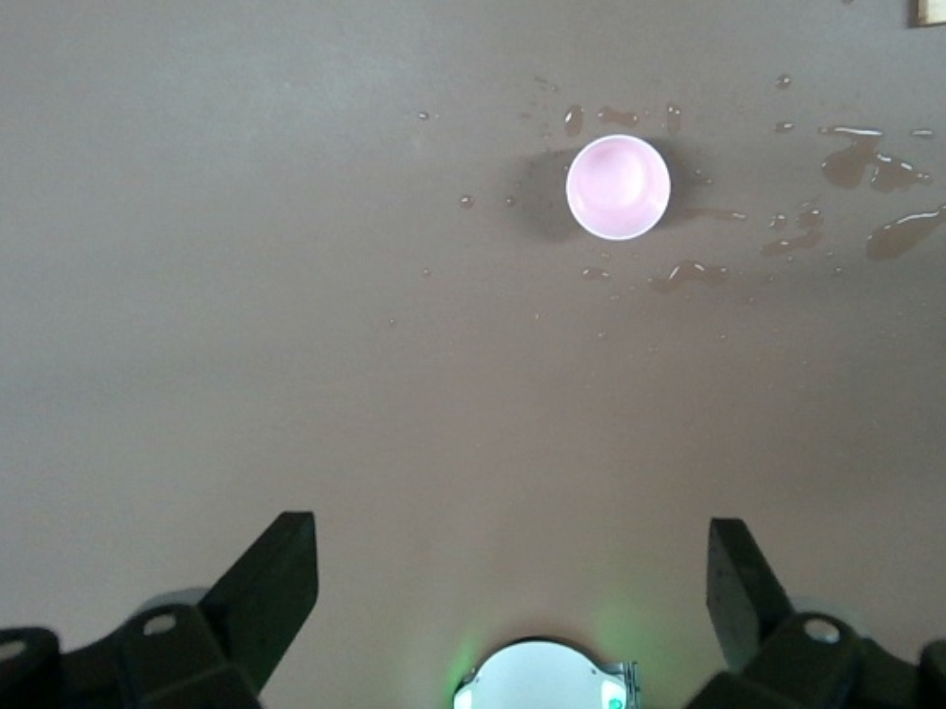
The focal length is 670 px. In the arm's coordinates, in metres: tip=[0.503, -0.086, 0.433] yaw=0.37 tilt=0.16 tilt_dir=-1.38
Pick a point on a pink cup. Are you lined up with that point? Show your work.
Pink cup: pixel (616, 183)
Spot straight below the gripper: (558, 250)
Gap right in the image: about 0.049 m
Gap up in the image: about 0.060 m
Image right, in the arm's axes = (cos(yaw), sin(yaw)) = (cos(0.37), sin(0.37)) = (0.932, 0.362)
Image up, in the arm's axes = (-sin(yaw), cos(yaw)) = (-0.362, 0.932)
Move = gap right * image right + gap up * image up = 0.049 * (0.932, 0.362) + 0.060 * (-0.362, 0.932) = (0.024, 0.074) m
New position = tip + move = (0.503, -0.086) + (0.024, 0.074) = (0.527, -0.012) m
Distance to move = sqrt(0.024^2 + 0.074^2) = 0.078 m
Lined up (within 0.02 m)? 0.078 >= 0.02, so no
